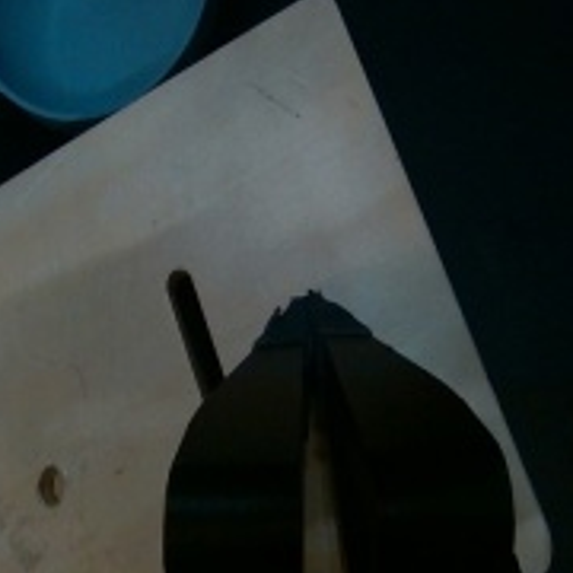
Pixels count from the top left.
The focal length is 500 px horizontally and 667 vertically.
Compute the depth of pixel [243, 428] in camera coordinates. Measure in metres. The distance from the camera to pixel [243, 428] is 0.085m.
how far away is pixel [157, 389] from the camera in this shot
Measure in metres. The distance from the camera to pixel [157, 389] is 0.144m.
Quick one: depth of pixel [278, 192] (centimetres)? The camera is separated from pixel [278, 192] by 14.9cm.
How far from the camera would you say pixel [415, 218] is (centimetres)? The range from the camera to pixel [415, 218] is 14.7cm.
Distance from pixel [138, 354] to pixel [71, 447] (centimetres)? The distance of pixel [71, 447] from pixel [138, 354] is about 2.7cm.
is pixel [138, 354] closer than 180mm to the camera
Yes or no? yes
